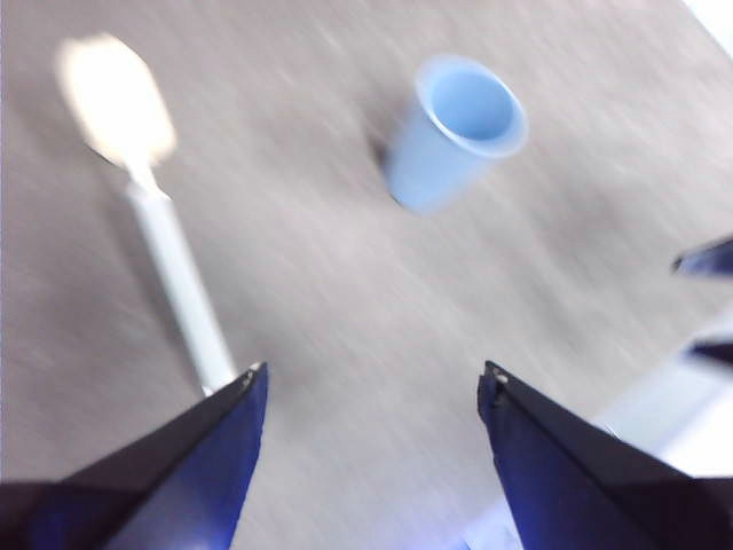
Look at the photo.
### In this image, is the cup narrower than 2 inches? Write 1 for yes and 0 for no.
0

### If you measured the cup with a tape, what would you get along its longest side?
roughly 4.7 inches

### Give the depth of the handle relative to the camera.
roughly 14.3 inches

